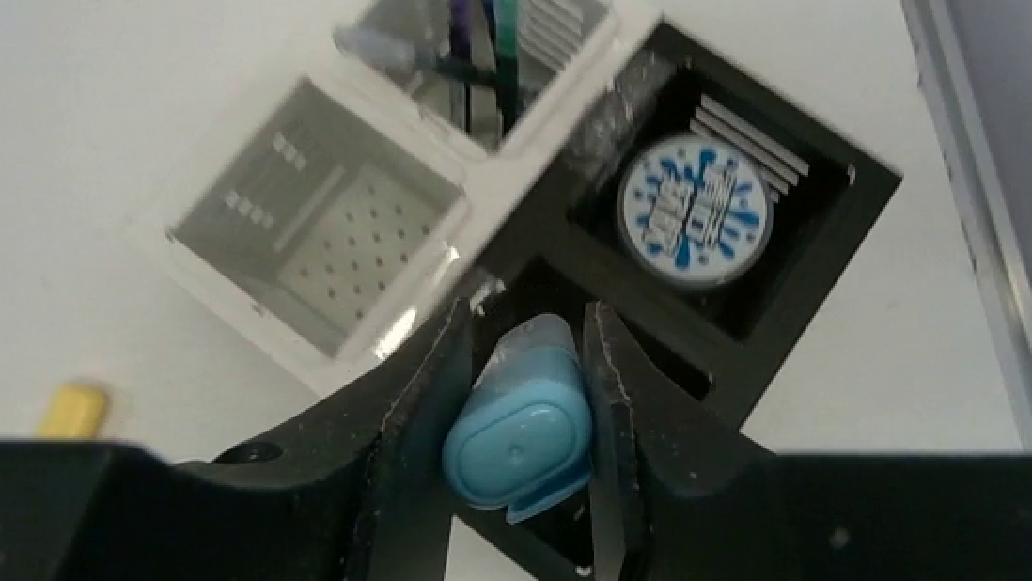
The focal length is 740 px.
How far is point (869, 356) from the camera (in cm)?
38.3
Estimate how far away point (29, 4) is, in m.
0.418
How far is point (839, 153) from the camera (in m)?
0.268
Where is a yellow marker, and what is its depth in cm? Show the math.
Location: (76, 414)
Opposite edges: (50, 406), (100, 422)
Size in the image = √((100 - 50)² + (422 - 406)²) = 52 px
Physical size ≈ 2.5 cm
Distance = focal length · physical size / size in the image = 740 · 2.5 / 52 = 35.6 cm
